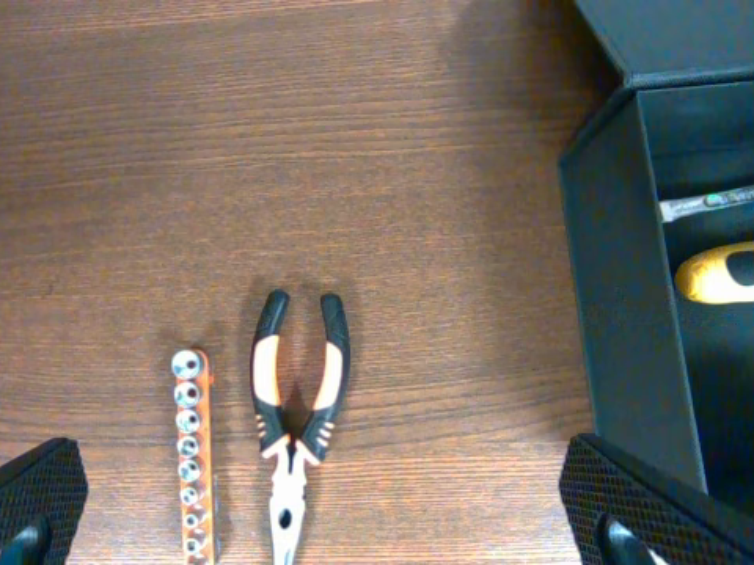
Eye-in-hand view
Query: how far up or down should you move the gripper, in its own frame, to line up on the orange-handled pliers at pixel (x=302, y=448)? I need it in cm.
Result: Down by 12.4 centimeters
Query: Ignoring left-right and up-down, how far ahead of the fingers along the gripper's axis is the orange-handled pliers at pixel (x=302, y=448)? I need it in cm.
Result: 13.2 centimeters
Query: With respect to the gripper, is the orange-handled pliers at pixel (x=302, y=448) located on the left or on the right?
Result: Left
